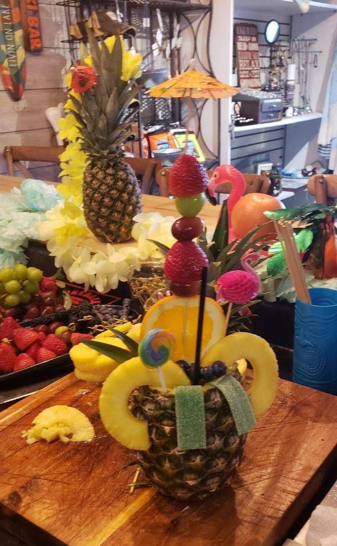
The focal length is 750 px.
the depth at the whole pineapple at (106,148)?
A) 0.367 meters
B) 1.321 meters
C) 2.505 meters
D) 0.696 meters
B
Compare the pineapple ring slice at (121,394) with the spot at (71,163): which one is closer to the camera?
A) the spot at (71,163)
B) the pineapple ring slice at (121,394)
B
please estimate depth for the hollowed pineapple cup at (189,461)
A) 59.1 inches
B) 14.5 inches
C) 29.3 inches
C
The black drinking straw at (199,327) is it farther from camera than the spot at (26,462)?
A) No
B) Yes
A
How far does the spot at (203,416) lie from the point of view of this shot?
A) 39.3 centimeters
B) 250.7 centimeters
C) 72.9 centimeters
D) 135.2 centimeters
C
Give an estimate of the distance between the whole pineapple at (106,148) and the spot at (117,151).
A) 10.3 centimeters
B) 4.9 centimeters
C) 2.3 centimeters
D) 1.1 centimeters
C
